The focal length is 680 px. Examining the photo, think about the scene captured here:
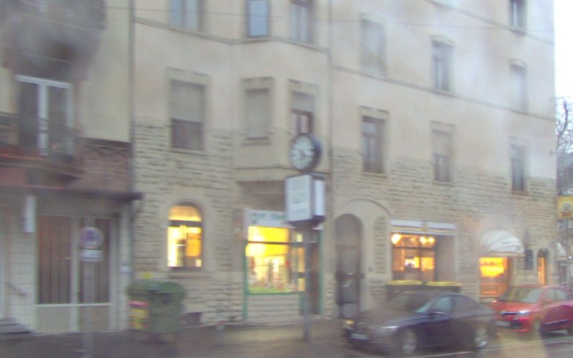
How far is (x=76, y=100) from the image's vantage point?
730 inches

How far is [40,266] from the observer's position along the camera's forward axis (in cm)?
1758

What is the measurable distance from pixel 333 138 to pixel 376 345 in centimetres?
968

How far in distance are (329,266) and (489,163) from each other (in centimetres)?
1018

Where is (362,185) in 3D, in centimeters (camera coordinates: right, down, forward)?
(272, 23, 2467)

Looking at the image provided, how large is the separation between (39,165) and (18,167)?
86 cm

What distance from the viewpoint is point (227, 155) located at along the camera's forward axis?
2121 centimetres

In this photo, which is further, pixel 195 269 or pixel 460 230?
pixel 460 230

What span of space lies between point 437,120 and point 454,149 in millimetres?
1453

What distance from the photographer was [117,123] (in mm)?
19156

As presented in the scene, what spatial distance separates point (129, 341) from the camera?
14.6 m

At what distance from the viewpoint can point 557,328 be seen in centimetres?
2116

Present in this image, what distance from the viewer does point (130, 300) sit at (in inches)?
626

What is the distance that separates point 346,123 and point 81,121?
9737mm

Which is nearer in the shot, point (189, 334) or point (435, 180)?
point (189, 334)

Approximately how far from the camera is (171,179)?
20.0 metres

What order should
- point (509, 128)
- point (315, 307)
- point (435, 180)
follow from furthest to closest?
point (509, 128), point (435, 180), point (315, 307)

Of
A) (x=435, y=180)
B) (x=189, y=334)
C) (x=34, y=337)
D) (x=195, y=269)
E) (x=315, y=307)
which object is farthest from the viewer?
(x=435, y=180)

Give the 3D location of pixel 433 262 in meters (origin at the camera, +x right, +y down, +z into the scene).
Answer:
(5.98, 3.30, 27.80)

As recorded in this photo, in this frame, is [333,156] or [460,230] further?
[460,230]

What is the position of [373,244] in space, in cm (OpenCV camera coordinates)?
(313, 230, 2465)

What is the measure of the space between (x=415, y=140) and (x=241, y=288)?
9.73 meters

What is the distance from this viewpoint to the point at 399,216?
25555mm
